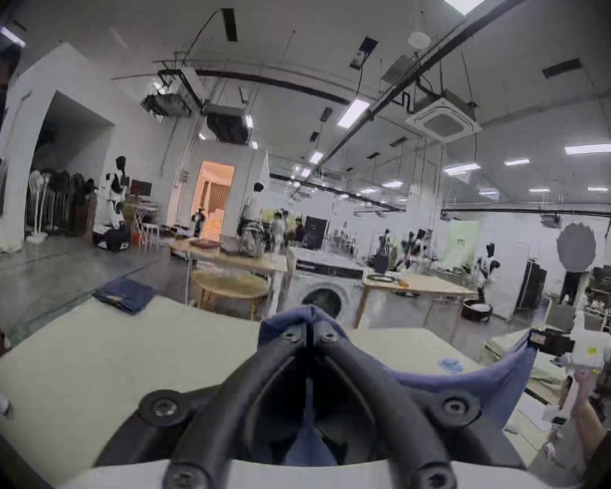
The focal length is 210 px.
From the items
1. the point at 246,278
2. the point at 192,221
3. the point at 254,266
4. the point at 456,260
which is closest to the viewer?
the point at 254,266

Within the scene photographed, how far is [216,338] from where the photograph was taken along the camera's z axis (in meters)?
0.78

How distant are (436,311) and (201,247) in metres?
4.32

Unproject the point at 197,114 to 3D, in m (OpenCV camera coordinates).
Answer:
(-3.294, -3.892, 4.855)

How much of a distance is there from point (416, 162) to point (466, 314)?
5.60 m

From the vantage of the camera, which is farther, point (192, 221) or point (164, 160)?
point (164, 160)

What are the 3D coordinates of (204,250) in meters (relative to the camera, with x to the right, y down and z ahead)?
(-0.824, 0.055, 1.559)

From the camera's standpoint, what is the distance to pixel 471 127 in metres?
2.29

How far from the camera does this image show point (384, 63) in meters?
3.40

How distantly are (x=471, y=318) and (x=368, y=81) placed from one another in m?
6.25

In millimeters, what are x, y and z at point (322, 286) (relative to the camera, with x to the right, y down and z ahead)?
(131, 330, 1609)

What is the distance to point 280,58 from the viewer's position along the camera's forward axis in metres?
3.84

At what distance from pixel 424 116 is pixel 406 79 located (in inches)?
27.93

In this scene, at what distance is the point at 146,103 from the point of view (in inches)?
136.97

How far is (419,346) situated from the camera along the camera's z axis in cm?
100.7

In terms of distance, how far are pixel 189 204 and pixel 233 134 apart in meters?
2.52

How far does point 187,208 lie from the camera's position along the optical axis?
18.579ft

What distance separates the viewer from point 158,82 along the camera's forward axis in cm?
333.1

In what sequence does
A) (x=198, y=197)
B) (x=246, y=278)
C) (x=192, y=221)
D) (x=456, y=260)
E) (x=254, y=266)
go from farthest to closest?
(x=198, y=197), (x=456, y=260), (x=192, y=221), (x=246, y=278), (x=254, y=266)

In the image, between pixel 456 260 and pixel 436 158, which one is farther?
pixel 436 158

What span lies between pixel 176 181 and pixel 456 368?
21.912 ft

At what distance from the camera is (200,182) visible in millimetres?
5789

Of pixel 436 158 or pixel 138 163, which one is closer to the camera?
pixel 138 163
